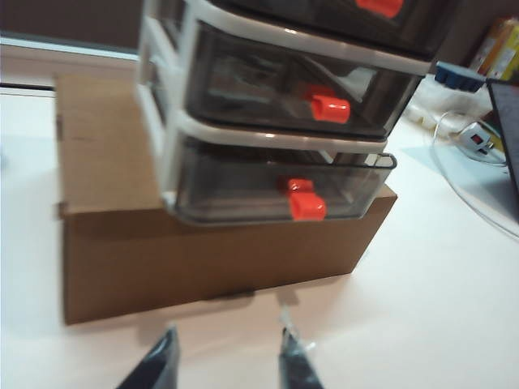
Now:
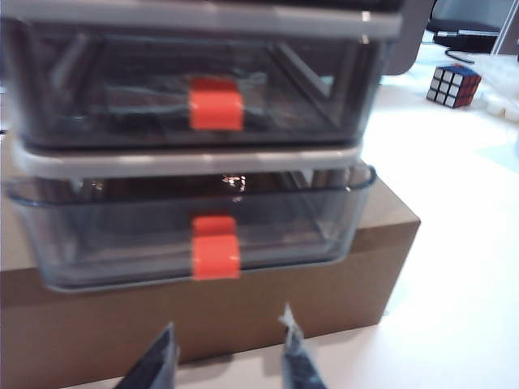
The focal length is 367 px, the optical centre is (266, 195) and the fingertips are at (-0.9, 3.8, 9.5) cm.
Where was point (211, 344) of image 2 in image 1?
[242, 282]
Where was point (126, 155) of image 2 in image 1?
[259, 131]
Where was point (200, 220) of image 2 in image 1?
[294, 181]
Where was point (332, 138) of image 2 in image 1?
[374, 134]
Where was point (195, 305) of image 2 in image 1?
[245, 250]
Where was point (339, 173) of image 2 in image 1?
[363, 156]
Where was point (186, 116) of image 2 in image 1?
[302, 109]
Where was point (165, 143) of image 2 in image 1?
[285, 126]
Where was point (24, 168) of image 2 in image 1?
[190, 132]
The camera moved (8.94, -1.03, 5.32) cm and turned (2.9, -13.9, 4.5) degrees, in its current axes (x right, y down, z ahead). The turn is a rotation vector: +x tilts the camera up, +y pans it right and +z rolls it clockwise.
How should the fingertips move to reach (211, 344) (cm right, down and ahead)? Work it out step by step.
Same point in image 1: (242, 282)
Lens distortion: small
With the camera's turn undone = (242, 282) rotated by (-2.9, 13.9, -4.5) degrees = (340, 302)
Disparity in x = 340 - 211 = 129 px
Pixels from centre = 340 - 266 = 74 px
Depth = (focal length × move right - pixels from centre × move ahead) / disparity = (367 × 8.94 - 74 × 5.32) / 129 = (3280.98 - 393.68) / 129 = 2887.3 / 129 = 22.4 cm
Right of the camera = (x - centre x) × depth / focal length = (211 - 266) × 22.4 / 367 = -3.4 cm
Down from the camera = (y - centre y) × depth / focal length = (344 - 195) × 22.4 / 367 = 9.1 cm
Offset = (right, down, depth) - fingertips = (-3.4, 9.1, 22.4) - (-0.9, 3.8, 9.5) = (-2.5, 5.3, 12.9) cm
Between the fingers? no
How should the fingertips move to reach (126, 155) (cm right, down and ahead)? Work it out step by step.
Same point in image 1: (259, 131)
Lens distortion: small
With the camera's turn undone = (259, 131) rotated by (-2.9, 13.9, -4.5) degrees = (345, 146)
Disparity in x = 345 - 126 = 219 px
Pixels from centre = 345 - 266 = 79 px
Depth = (focal length × move right - pixels from centre × move ahead) / disparity = (367 × 8.94 - 79 × 5.32) / 219 = (3280.98 - 420.28) / 219 = 2860.7 / 219 = 13.1 cm
Right of the camera = (x - centre x) × depth / focal length = (126 - 266) × 13.1 / 367 = -5.0 cm
Down from the camera = (y - centre y) × depth / focal length = (155 - 195) × 13.1 / 367 = -1.4 cm
Offset = (right, down, depth) - fingertips = (-5.0, -1.4, 13.1) - (-0.9, 3.8, 9.5) = (-4.1, -5.2, 3.6) cm
Between the fingers? no
